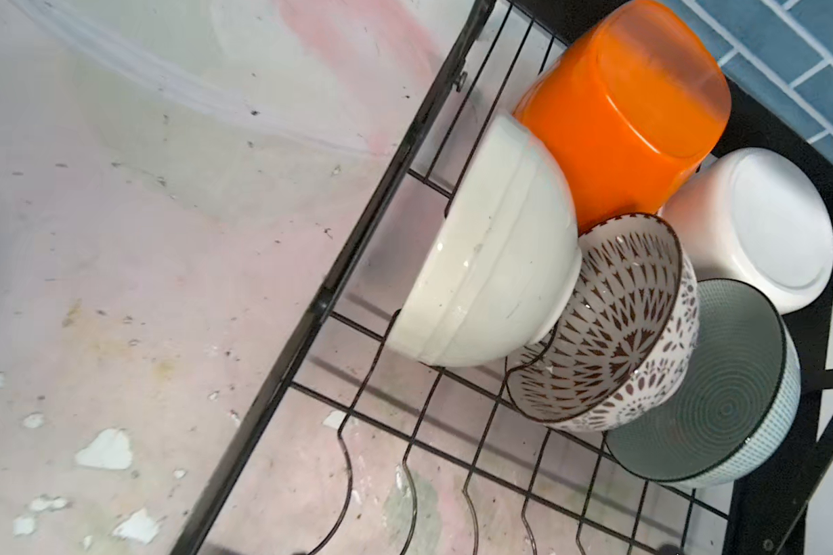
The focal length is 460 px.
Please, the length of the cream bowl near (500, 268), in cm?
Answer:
roughly 9.2 centimeters
